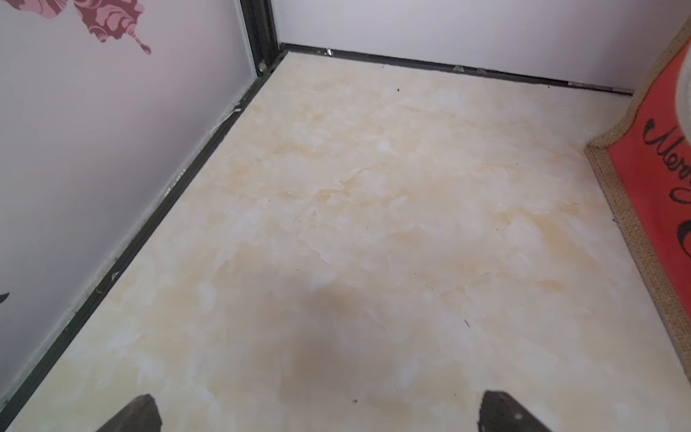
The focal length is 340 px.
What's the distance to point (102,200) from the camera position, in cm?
29.9 cm.
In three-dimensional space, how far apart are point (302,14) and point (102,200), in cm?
32.6 cm.
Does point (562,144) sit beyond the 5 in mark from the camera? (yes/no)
Yes.
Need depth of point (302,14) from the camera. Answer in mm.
448 mm.
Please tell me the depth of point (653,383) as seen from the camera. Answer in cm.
20.9 cm.
